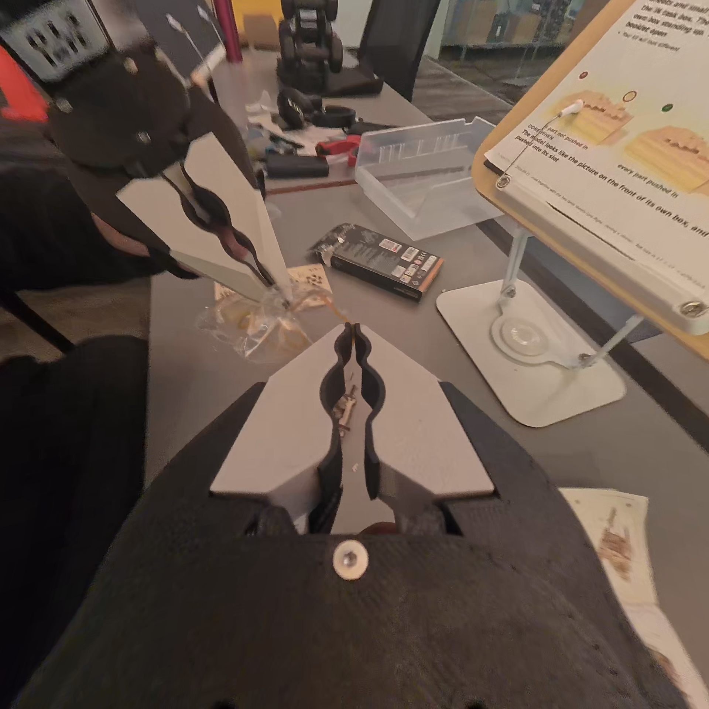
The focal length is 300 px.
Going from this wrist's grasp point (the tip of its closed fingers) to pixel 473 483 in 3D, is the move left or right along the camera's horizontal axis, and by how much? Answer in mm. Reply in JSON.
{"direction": "right", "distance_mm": 26}

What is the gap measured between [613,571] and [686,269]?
249 millimetres

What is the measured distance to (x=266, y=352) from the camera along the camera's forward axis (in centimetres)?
14.4

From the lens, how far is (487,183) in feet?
1.08

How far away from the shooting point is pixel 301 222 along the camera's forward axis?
0.55 meters

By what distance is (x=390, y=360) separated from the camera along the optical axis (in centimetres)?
10.5

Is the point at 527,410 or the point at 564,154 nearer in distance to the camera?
the point at 564,154

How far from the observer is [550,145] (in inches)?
11.54

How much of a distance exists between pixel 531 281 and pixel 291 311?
473 millimetres

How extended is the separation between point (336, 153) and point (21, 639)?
831 millimetres

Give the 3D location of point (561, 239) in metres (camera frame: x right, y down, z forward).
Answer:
(0.187, -0.104, 0.268)

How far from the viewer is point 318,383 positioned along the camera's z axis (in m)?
0.09

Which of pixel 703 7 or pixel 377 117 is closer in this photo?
pixel 703 7

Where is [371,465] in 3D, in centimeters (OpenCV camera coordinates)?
(0.4, 2.8, 7.5)

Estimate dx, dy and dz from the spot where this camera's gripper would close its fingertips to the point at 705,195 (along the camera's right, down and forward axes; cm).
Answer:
(26.1, -10.3, 6.9)

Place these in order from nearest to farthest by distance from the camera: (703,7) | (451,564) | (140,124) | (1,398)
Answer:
(451,564) → (140,124) → (703,7) → (1,398)

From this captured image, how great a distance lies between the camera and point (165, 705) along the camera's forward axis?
0.118 ft

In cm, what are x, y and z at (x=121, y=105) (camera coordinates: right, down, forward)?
(-12.4, -13.3, 15.9)

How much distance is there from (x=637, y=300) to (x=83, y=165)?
0.38 m

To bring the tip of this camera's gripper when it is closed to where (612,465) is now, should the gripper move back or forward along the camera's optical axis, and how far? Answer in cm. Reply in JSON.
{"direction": "forward", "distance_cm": 16.4}

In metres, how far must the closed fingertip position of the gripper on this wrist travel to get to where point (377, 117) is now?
0.99

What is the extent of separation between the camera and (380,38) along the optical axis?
1.29 metres

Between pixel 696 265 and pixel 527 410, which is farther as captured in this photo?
pixel 527 410

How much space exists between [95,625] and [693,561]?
0.44 m

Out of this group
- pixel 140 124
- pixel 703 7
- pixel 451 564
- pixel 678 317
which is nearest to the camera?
pixel 451 564

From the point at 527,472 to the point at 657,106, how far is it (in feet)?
1.19

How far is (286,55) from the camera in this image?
2.814 feet
